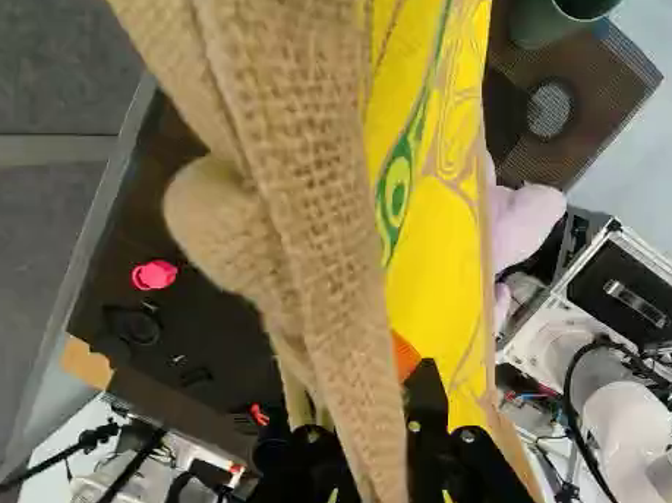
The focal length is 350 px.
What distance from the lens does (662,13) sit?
94.9cm

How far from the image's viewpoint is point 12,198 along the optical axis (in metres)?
0.501

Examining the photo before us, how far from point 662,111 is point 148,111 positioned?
1.396m

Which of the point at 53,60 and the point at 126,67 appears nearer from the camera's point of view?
the point at 53,60

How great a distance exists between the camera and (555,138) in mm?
530

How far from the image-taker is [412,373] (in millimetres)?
147

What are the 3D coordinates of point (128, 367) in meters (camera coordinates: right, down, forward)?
(-0.429, 0.245, 0.769)

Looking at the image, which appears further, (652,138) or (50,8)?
(652,138)

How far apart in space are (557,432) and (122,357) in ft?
3.382

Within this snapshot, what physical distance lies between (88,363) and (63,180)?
419 mm

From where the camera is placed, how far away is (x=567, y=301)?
0.670 metres

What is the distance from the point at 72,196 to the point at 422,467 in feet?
2.186

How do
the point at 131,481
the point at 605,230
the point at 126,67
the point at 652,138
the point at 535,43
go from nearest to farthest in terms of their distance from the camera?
the point at 535,43
the point at 126,67
the point at 605,230
the point at 131,481
the point at 652,138

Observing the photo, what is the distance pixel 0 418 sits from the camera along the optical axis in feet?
2.485

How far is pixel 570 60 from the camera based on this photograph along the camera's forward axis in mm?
502

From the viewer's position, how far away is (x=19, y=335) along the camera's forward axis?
67.6 centimetres

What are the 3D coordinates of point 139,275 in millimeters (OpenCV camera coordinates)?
(-347, 47, 678)

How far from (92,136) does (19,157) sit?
10.7 cm

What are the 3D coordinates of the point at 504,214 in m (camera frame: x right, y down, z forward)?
(0.222, -0.050, 0.442)

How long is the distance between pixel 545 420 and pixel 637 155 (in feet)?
3.004

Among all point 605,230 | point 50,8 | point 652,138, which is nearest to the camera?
point 50,8

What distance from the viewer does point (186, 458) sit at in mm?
1003

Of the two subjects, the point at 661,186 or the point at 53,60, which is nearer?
the point at 53,60
